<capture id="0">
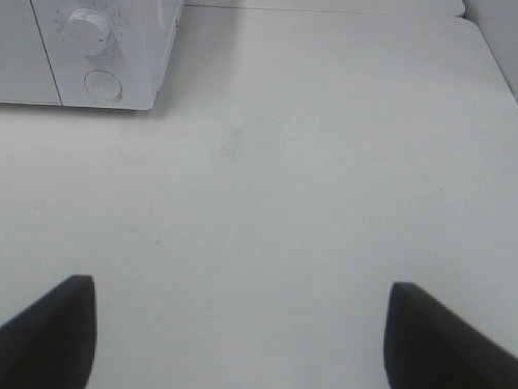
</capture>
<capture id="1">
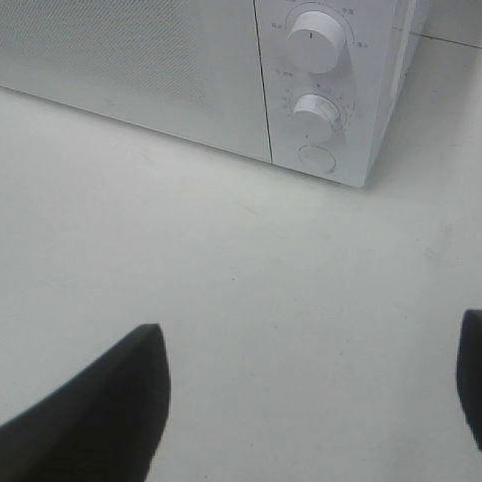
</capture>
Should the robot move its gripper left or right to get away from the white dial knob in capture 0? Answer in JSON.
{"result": "right"}
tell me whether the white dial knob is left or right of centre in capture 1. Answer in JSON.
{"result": "right"}
